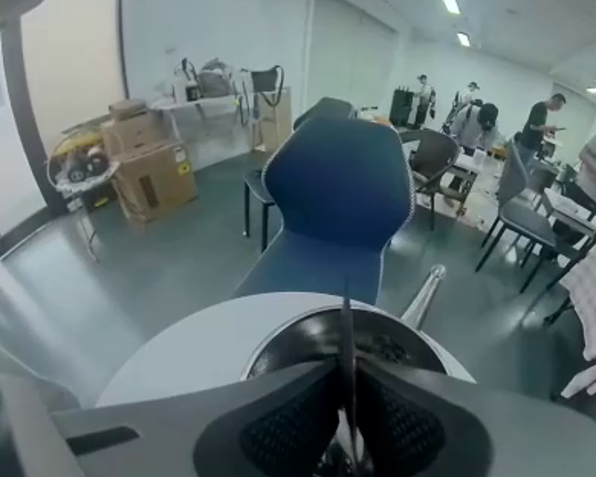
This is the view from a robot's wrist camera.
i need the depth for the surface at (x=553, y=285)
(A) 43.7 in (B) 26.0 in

(A)

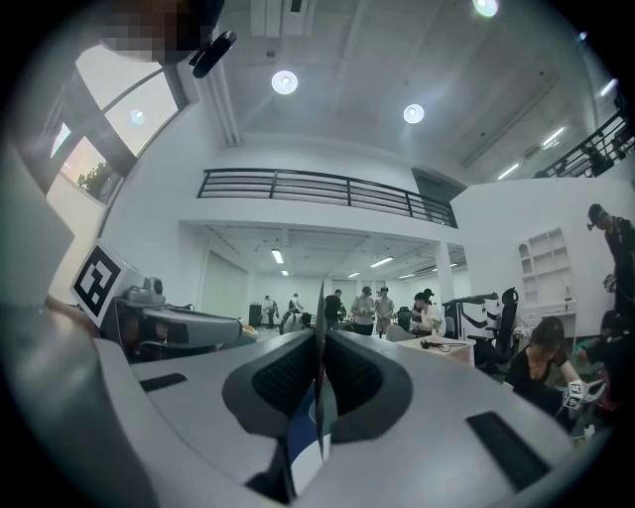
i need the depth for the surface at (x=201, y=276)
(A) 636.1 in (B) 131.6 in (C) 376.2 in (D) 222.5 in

(B)

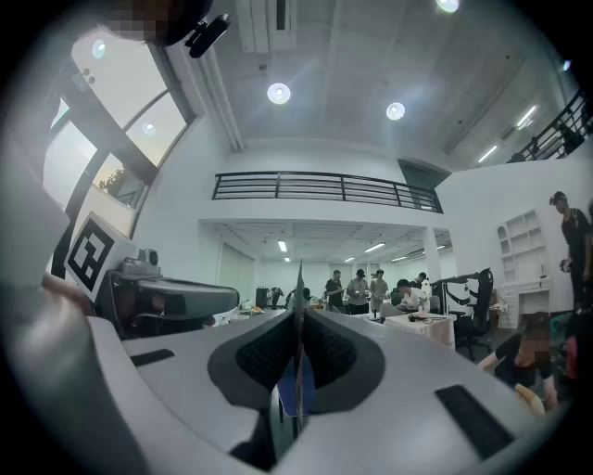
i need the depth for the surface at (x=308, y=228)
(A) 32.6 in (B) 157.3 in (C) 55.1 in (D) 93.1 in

(B)

